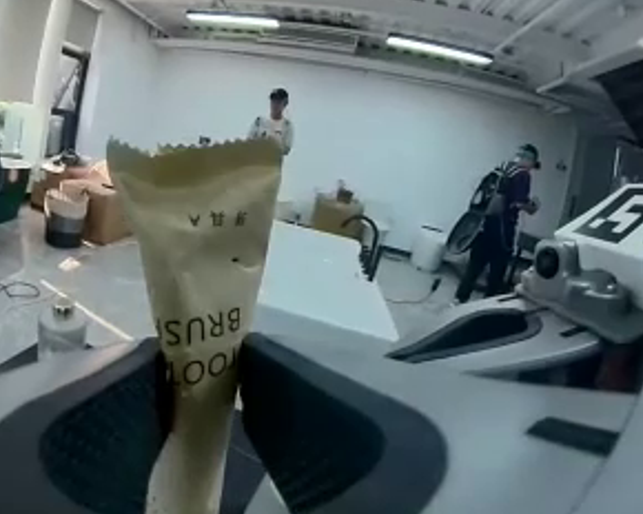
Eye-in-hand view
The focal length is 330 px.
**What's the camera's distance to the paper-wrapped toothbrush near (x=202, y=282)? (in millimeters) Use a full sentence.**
The paper-wrapped toothbrush near (x=202, y=282) is at a depth of 84 mm.

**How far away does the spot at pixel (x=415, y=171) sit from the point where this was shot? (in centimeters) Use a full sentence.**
The spot at pixel (x=415, y=171) is at a depth of 483.4 cm.

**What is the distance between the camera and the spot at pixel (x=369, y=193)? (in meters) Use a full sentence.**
The depth of the spot at pixel (x=369, y=193) is 4.919 m.

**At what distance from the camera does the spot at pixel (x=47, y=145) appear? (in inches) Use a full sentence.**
The distance between the lens and the spot at pixel (x=47, y=145) is 117.4 in.

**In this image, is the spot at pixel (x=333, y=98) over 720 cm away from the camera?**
nope

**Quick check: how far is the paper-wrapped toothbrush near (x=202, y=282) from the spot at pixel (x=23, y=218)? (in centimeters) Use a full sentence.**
A string stretched from the paper-wrapped toothbrush near (x=202, y=282) to the spot at pixel (x=23, y=218) would measure 341.1 cm.

